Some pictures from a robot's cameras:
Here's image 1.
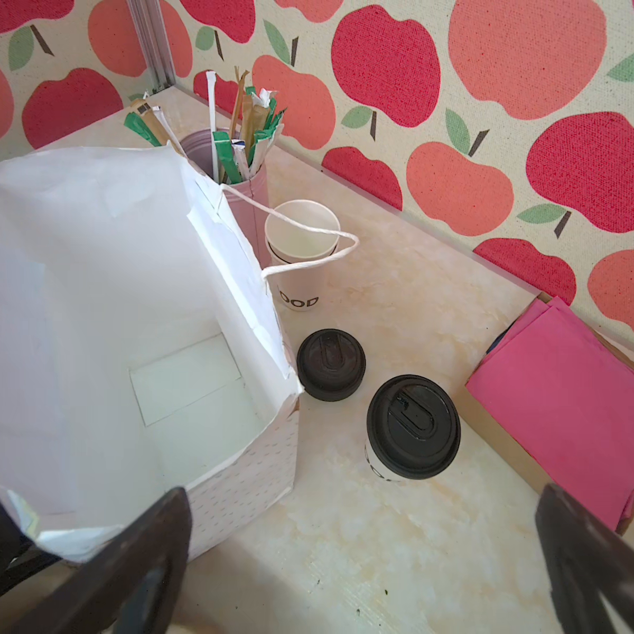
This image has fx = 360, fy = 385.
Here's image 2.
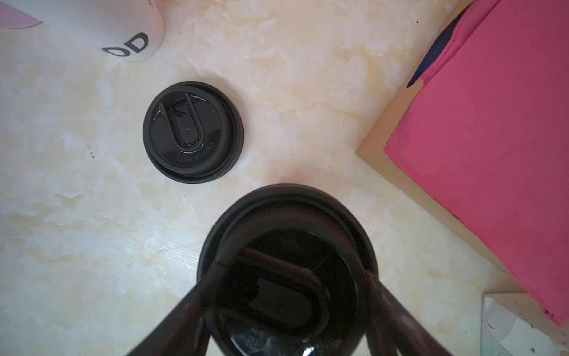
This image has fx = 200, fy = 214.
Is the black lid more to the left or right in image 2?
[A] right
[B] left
[B] left
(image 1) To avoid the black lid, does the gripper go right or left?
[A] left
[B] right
[A] left
